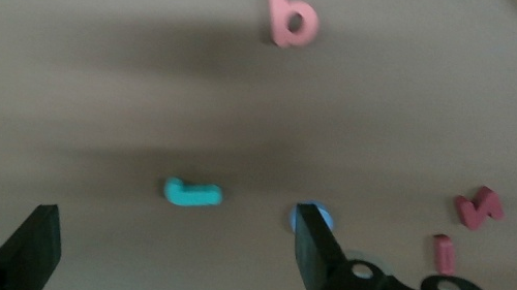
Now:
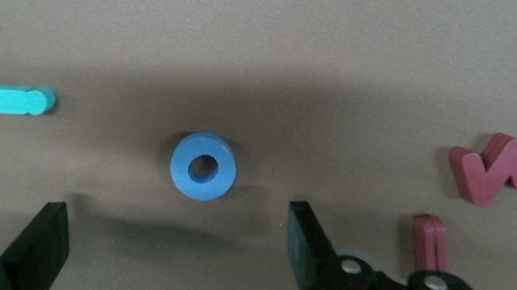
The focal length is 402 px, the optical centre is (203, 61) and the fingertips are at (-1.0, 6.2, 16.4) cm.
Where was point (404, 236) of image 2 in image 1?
[428, 248]
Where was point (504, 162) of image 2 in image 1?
[486, 204]
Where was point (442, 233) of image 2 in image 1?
[451, 246]
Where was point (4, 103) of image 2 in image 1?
[195, 200]
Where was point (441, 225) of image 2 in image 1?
[450, 241]
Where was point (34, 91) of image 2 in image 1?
[211, 191]
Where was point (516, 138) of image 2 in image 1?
[493, 191]
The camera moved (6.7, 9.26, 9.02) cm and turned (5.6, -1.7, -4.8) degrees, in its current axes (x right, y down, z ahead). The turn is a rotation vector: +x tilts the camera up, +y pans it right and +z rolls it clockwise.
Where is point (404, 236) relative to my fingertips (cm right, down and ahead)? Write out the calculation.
Same point in image 1: (428, 248)
Lens distortion: small
Without the rotation = (428, 248) rotated by (-5.6, 1.7, 4.8) degrees = (438, 323)
Disparity in y = 323 − 236 = 87 px
Pixels from centre = 323 − 61 = 262 px
Depth = (focal length × move down − pixels from centre × move ahead) ÷ disparity = (402 × 9.26 − 262 × 9.02) ÷ 87 = (3722.52 − 2363.24) ÷ 87 = 1359.28 ÷ 87 = 15.6 cm
Right of the camera = (x − centre x) × depth ÷ focal length = (404 − 203) × 15.6 ÷ 402 = 7.8 cm
Down from the camera = (y − centre y) × depth ÷ focal length = (236 − 61) × 15.6 ÷ 402 = 6.8 cm
Offset = (right, down, depth) − fingertips = (7.8, 6.8, 15.6) − (-1.0, 6.2, 16.4) = (8.8, 0.6, -0.8) cm
If I closed now, would that point be between the fingertips? no
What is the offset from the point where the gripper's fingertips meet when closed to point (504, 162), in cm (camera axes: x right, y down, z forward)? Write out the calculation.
Same point in image 1: (486, 204)
Lens distortion: small
Without the rotation = (486, 204) rotated by (-5.6, 1.7, 4.8) degrees = (502, 280)
Disparity in y = 280 − 162 = 118 px
Pixels from centre = 280 − 61 = 219 px
Depth = (focal length × move down − pixels from centre × move ahead) ÷ disparity = (402 × 9.26 − 219 × 9.02) ÷ 118 = (3722.52 − 1975.38) ÷ 118 = 1747.14 ÷ 118 = 14.8 cm
Right of the camera = (x − centre x) × depth ÷ focal length = (504 − 203) × 14.8 ÷ 402 = 11.1 cm
Down from the camera = (y − centre y) × depth ÷ focal length = (162 − 61) × 14.8 ÷ 402 = 3.7 cm
Offset = (right, down, depth) − fingertips = (11.1, 3.7, 14.8) − (-1.0, 6.2, 16.4) = (12.1, -2.5, -1.6) cm
If I closed now, would that point be between the fingertips? no
